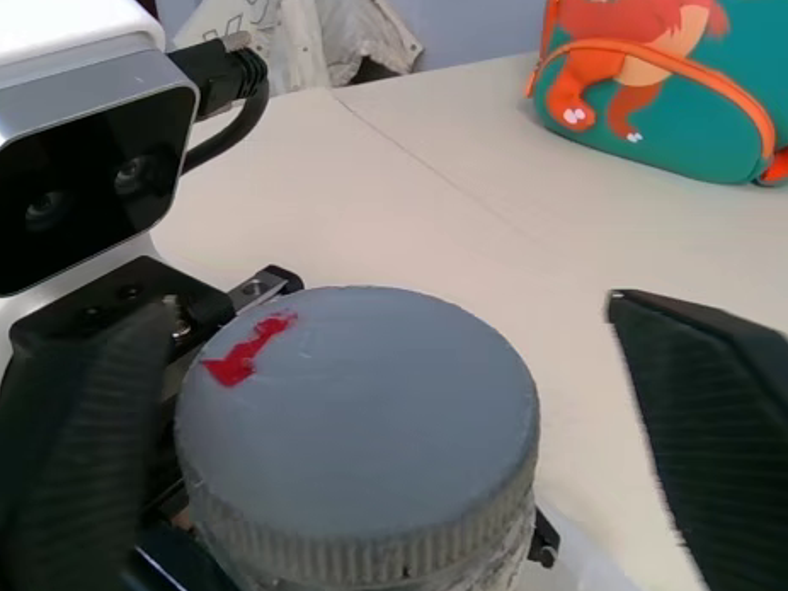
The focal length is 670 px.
<question>To set a block down between the round grey ribbed screw lid and the red strip in the image, which side of the red strip should it go on, left or right?</question>
<answer>Right.</answer>
<question>If the photo is flipped horizontally, on which side of the red strip would the round grey ribbed screw lid appear: left or right?</question>
<answer>Left.</answer>
